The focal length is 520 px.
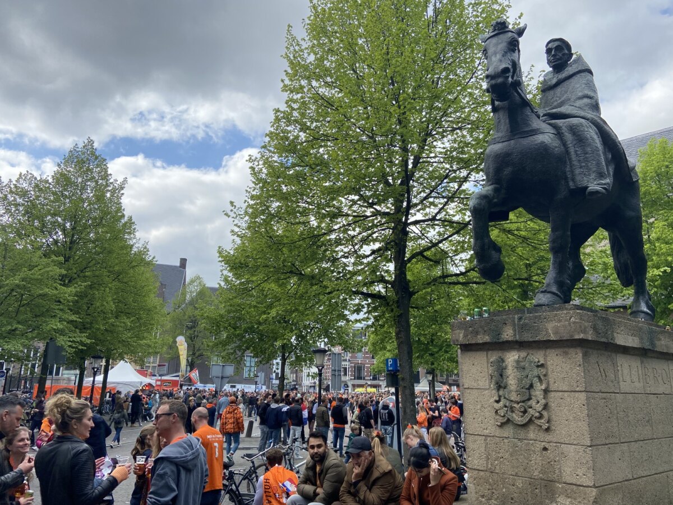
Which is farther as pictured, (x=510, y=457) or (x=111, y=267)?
(x=111, y=267)

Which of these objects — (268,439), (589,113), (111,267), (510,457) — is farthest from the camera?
(111,267)

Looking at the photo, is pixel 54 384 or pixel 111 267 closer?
pixel 111 267

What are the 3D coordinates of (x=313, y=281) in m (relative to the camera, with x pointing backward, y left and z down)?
(-13.31, 0.60, 0.75)

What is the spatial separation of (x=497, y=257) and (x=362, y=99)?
8671 mm

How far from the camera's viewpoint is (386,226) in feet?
44.8

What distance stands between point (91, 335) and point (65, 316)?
148 inches

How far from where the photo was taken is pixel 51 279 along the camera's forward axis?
21.5 m

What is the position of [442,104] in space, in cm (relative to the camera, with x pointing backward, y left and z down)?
(-1245, -253, -355)

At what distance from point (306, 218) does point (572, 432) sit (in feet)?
34.2

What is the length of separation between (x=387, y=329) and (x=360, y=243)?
330cm

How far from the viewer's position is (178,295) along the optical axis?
2445 inches

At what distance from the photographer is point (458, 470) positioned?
7.35 m

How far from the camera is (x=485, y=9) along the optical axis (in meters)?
13.5

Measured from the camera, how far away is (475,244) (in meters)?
5.05

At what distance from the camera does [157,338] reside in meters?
35.2

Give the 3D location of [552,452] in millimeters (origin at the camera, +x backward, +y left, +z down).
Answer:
(-4098, -1699, 1575)

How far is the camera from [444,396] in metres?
34.8

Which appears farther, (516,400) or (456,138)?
(456,138)

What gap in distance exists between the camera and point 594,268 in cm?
1345

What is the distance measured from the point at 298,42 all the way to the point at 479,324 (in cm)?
1270

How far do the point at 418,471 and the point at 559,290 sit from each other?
6.92 ft

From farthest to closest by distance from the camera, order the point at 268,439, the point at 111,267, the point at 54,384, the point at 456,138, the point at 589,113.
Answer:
the point at 54,384
the point at 111,267
the point at 268,439
the point at 456,138
the point at 589,113
